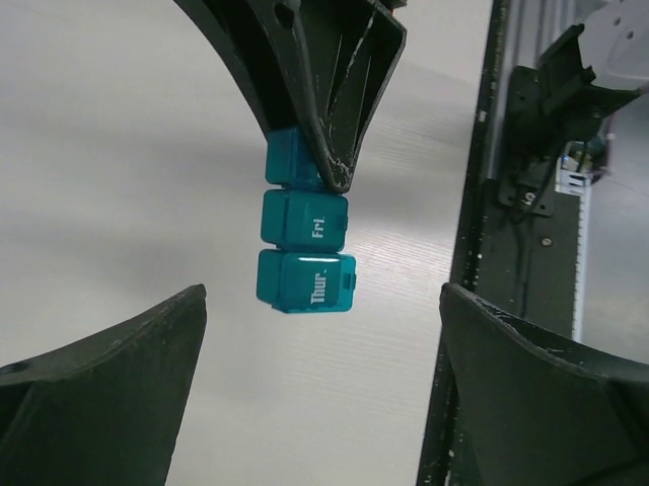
The distance from the camera to the spot at pixel [2, 195] comes out to 16.6 inches.
Along the camera's viewing axis, the spot at pixel [559, 232] is 18.3 inches out.
A string stretched from the spot at pixel [470, 274] to the spot at pixel [2, 195] would measure 20.5 inches.
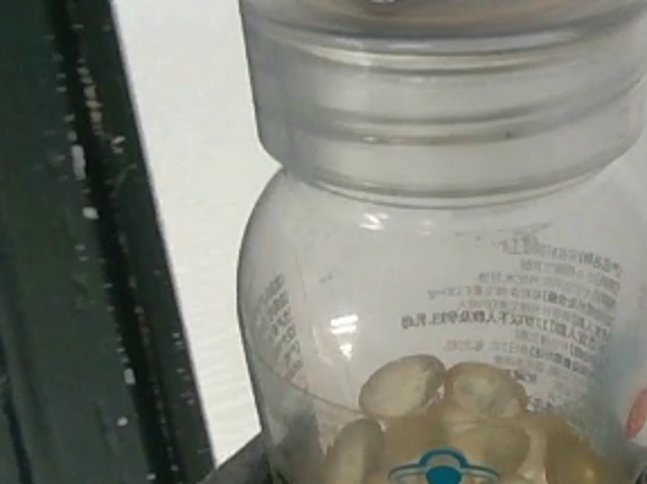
The distance from the camera to the spot at pixel [19, 370] comes out to 16.9 inches.
Along the camera's viewing axis, the spot at pixel [436, 97] is 2.9 inches out.
A string stretched from the spot at pixel [488, 41] to the spot at pixel [7, 323] would measure 15.5 inches.
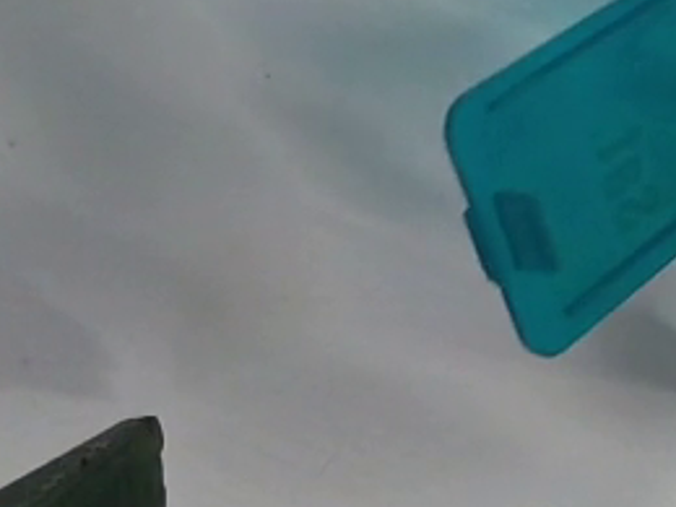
The distance from the camera to the spot at pixel [656, 167] comes out to 4.1 inches.
Along the camera's viewing axis, the spot at pixel [640, 84] is 4.0 inches out.
A string stretched from the spot at pixel [640, 84] to the spot at pixel [393, 92] would measure 1.7 inches.
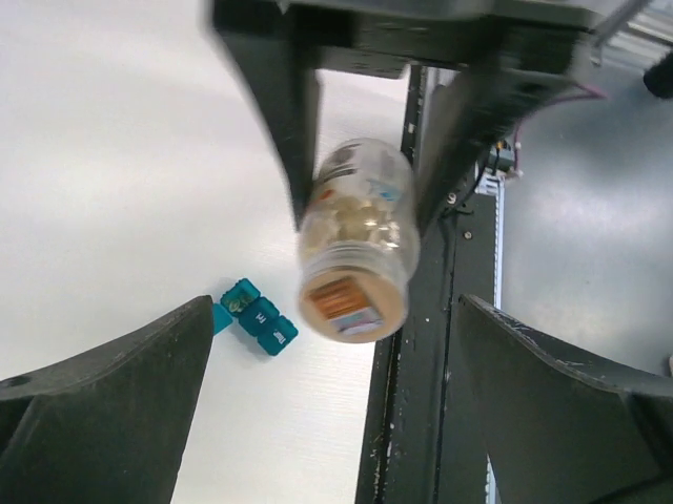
The distance from the camera to the spot at pixel [641, 368] comes out to 21.3 inches.
Along the camera's viewing axis, the spot at pixel [79, 476] is 2.9 inches out.
A string stretched from the spot at pixel [35, 108] to the spot at pixel [34, 386] would measure 21.7 inches.
